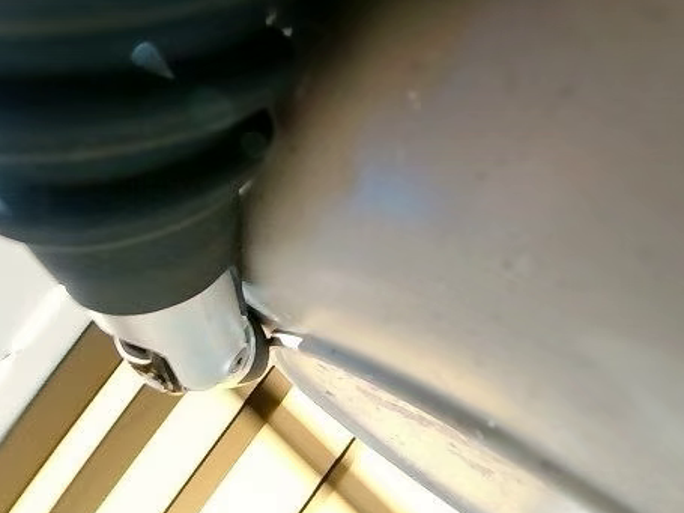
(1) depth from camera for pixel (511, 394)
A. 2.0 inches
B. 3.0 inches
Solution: B. 3.0 inches
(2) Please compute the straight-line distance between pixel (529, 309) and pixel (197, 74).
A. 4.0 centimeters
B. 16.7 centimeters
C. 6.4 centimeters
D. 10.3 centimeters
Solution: C. 6.4 centimeters
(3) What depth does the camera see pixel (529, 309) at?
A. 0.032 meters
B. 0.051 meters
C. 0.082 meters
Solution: C. 0.082 meters
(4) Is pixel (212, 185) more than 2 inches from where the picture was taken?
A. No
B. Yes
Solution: B. Yes
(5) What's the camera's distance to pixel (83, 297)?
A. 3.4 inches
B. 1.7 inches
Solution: A. 3.4 inches
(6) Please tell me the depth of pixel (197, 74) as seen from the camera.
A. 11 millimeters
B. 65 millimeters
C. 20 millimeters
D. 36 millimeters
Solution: B. 65 millimeters
